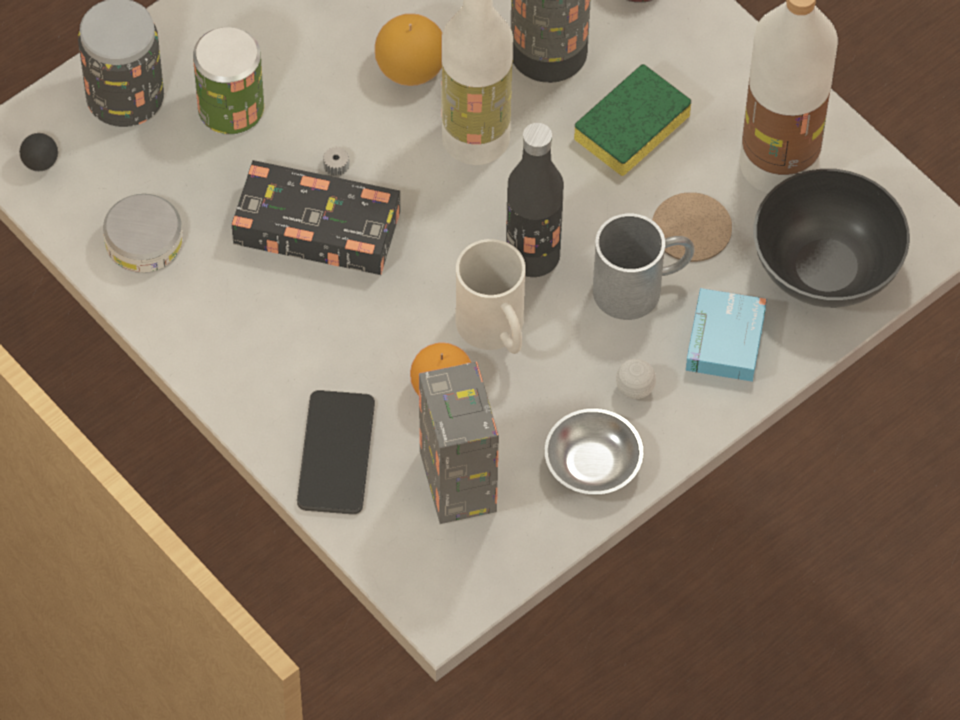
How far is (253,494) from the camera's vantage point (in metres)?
5.012

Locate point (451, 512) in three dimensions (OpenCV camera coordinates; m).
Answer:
(-0.030, 0.159, 4.057)

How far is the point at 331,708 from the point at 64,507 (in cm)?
95.4

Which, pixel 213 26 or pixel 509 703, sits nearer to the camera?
pixel 213 26

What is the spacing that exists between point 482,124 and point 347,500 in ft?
1.498

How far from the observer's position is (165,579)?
382.6cm

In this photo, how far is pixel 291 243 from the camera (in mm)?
4217

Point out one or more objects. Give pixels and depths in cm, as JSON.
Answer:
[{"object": "box", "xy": [458, 442], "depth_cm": 393.7}, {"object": "mug", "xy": [633, 265], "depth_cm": 423.5}]

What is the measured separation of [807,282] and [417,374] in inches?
17.64

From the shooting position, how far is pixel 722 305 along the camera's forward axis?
4.184 m

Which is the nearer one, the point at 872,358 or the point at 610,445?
the point at 610,445

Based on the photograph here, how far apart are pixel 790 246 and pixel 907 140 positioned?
3.606 ft

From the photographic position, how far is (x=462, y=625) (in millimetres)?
4013

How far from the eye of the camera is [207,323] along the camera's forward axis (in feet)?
13.770

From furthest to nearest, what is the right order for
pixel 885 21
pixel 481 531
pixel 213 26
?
1. pixel 885 21
2. pixel 213 26
3. pixel 481 531

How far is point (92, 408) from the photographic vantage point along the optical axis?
199.82 inches

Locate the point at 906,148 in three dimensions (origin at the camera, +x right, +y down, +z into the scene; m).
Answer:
(0.580, -0.287, 5.297)

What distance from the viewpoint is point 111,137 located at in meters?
4.320
